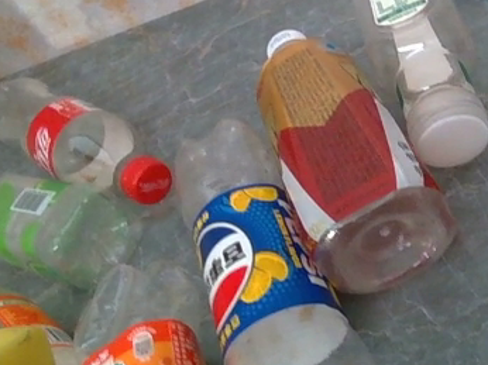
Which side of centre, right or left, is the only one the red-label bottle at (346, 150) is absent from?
Left

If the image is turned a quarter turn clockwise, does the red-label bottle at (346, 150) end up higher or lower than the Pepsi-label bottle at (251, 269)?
Lower

